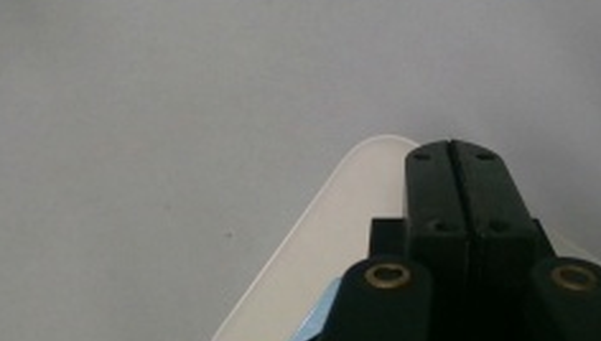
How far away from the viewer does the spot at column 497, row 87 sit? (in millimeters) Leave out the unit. 142
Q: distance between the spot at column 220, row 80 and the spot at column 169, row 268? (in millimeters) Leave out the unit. 58
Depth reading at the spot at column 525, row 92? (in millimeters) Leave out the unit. 139
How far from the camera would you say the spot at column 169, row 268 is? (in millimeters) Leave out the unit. 167
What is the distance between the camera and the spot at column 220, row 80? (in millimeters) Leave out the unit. 177
